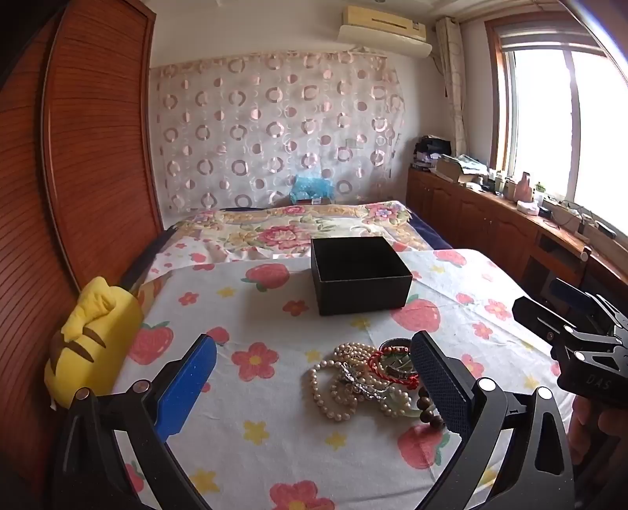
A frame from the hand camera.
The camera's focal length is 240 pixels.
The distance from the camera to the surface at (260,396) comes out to 21.8 cm.
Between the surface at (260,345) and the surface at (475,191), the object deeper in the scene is the surface at (475,191).
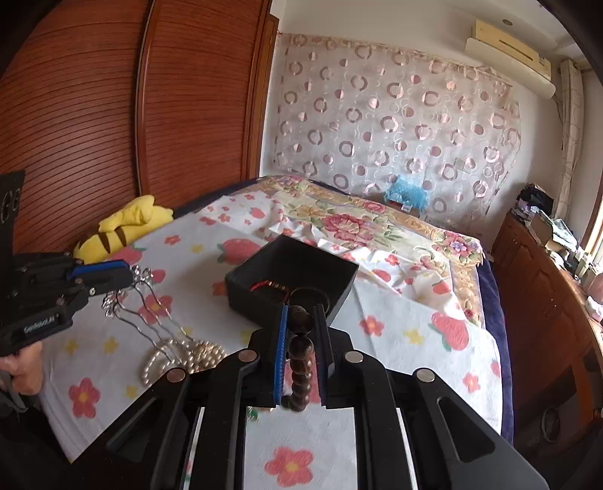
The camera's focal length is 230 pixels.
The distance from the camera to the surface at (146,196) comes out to 60.6 cm.
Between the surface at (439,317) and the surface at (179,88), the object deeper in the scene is the surface at (179,88).
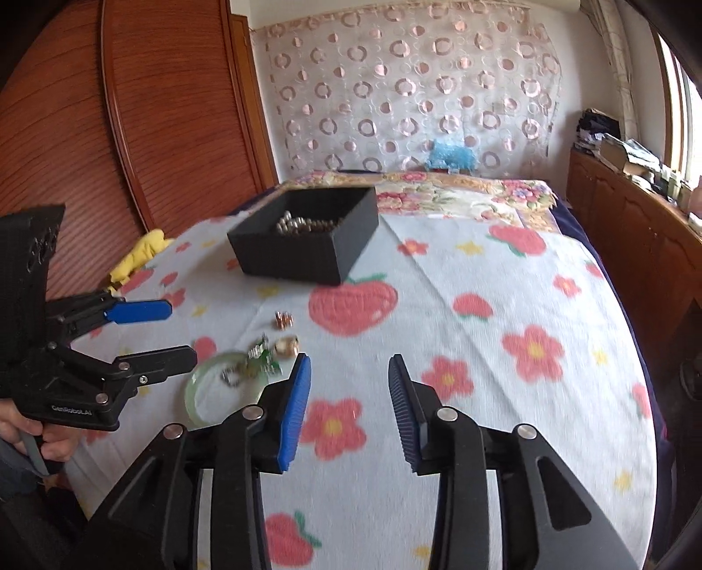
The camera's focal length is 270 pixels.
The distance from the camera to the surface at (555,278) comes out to 22.0 cm.
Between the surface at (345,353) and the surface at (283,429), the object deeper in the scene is the surface at (345,353).
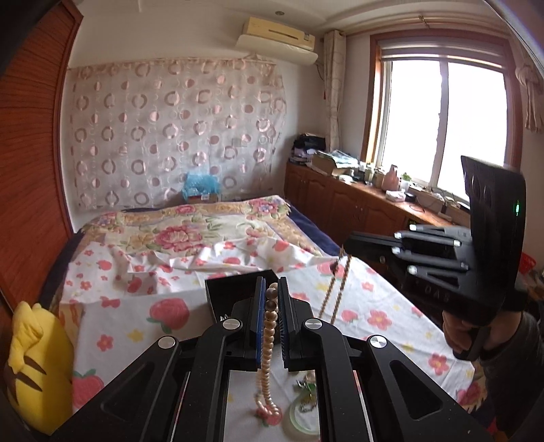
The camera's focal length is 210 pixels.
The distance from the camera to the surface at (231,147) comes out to 198.1 cm.
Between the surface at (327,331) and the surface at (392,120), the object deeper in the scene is the surface at (392,120).
